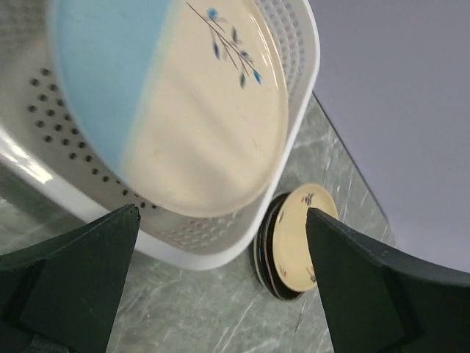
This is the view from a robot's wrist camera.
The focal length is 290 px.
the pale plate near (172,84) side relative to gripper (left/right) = left
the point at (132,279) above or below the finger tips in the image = below
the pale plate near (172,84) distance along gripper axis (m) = 0.094
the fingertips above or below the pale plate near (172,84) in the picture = below
